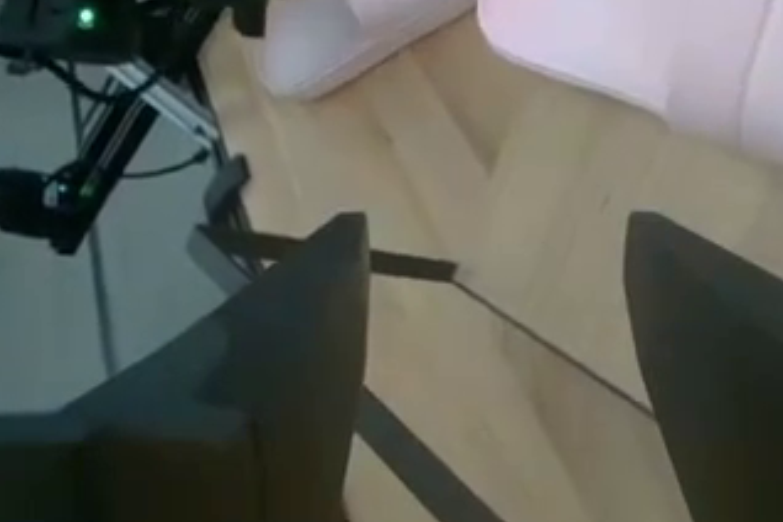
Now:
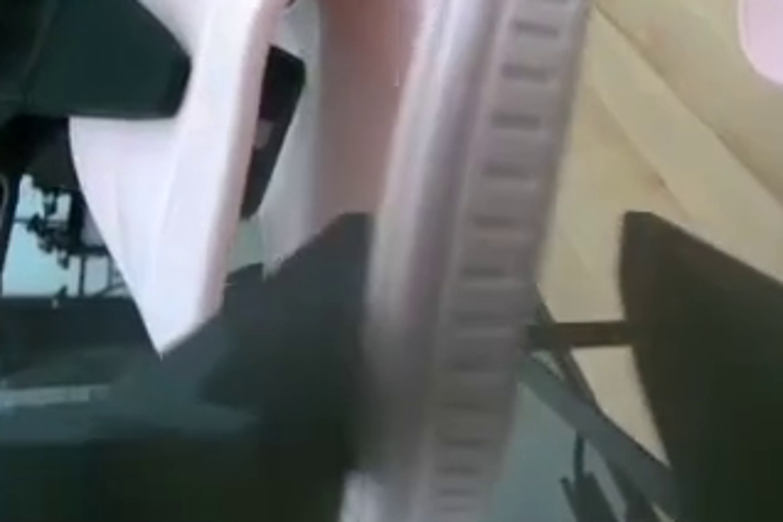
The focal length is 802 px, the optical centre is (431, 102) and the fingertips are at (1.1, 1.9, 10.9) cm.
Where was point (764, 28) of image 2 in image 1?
[502, 2]
